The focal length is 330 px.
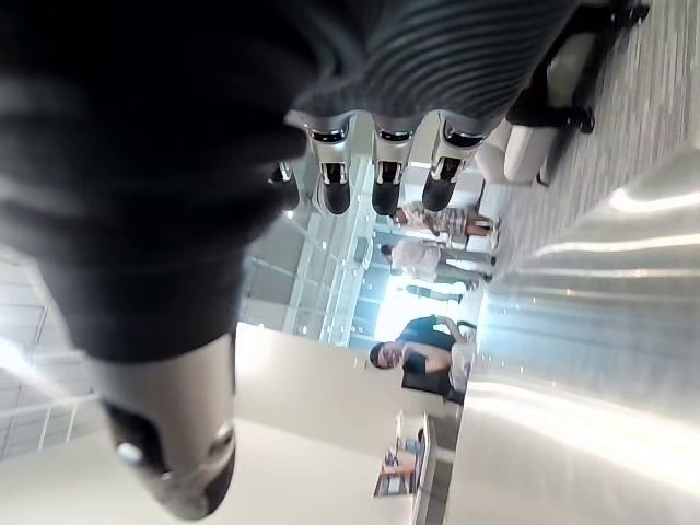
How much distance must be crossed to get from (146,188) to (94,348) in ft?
0.106

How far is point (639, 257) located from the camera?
0.560ft

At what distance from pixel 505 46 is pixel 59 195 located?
0.327 ft

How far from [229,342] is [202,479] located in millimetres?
30

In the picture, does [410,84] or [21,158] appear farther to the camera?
[410,84]

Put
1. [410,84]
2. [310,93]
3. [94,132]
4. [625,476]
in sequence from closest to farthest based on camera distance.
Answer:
[94,132], [310,93], [410,84], [625,476]

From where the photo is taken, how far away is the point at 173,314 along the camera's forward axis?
0.059 metres

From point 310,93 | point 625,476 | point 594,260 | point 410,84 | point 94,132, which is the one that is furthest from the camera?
point 594,260

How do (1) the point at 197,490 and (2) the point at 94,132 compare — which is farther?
(1) the point at 197,490

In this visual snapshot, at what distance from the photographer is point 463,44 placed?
0.077 metres

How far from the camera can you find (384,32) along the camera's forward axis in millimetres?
74

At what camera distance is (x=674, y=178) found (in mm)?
171

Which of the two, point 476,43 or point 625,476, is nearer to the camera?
point 476,43

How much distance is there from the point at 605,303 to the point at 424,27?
0.189 meters

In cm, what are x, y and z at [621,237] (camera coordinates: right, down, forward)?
(16.9, -2.1, 20.0)

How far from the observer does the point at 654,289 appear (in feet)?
0.480

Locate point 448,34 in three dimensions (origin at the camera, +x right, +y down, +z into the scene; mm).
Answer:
(24, -53, 74)

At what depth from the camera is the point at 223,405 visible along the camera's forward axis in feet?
0.245

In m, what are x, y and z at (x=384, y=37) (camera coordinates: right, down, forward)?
(0.009, -0.051, 0.072)

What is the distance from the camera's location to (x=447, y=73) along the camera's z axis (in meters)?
0.087

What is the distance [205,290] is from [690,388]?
149mm

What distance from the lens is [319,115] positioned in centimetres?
10.3

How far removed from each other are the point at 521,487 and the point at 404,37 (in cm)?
26.7
